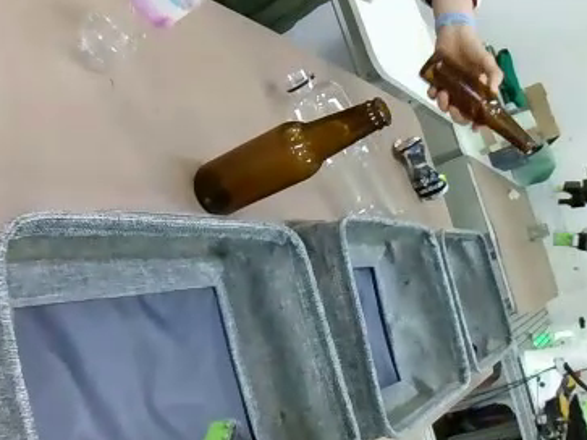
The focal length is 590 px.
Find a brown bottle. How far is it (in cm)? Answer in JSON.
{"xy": [288, 154], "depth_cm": 48.5}
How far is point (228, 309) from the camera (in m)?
0.516
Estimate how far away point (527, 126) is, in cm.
201.0
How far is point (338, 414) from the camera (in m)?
0.483
